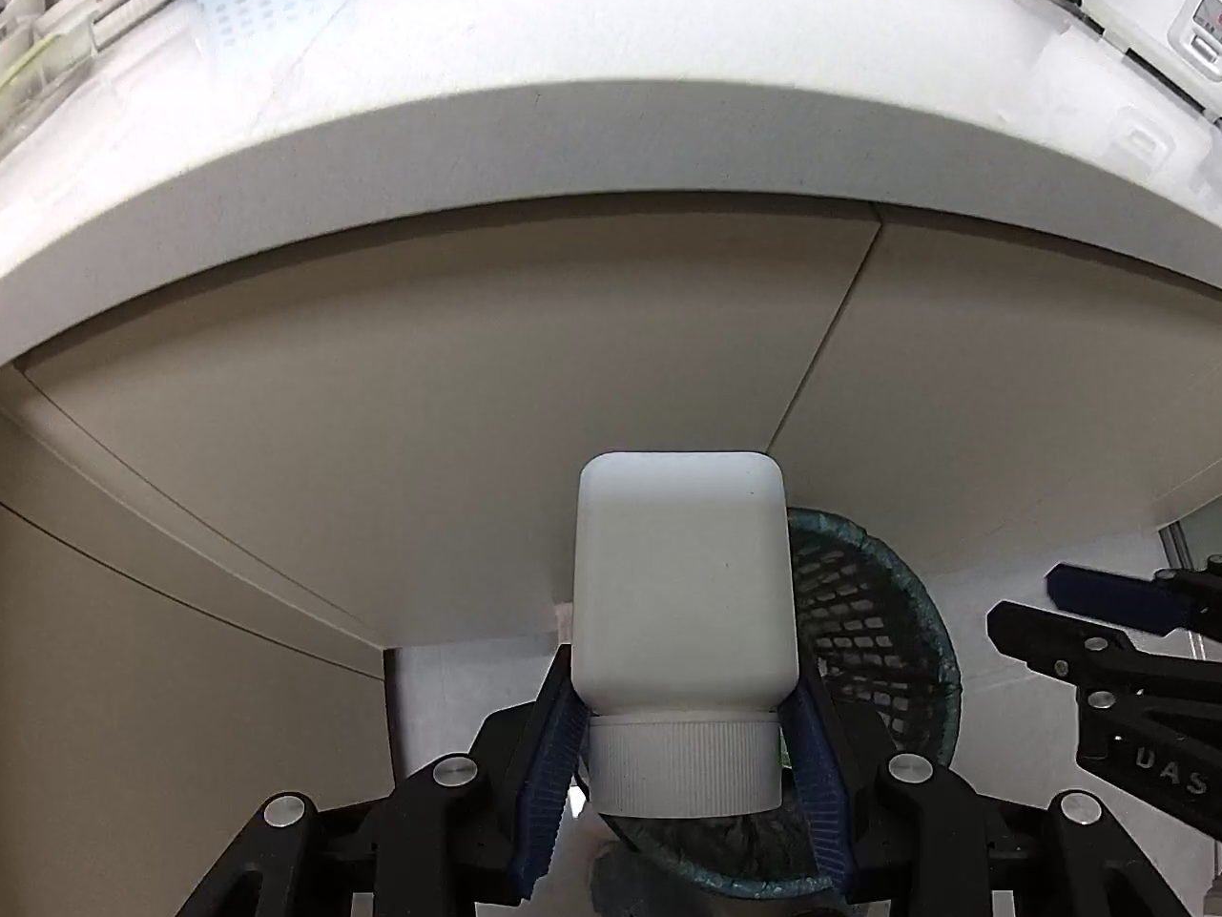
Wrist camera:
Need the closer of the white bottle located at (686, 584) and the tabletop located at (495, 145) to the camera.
the white bottle
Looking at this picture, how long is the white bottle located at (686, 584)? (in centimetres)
6.7 centimetres
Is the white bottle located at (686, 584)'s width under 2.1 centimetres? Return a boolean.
false
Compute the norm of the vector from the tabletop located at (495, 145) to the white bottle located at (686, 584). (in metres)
0.121 metres
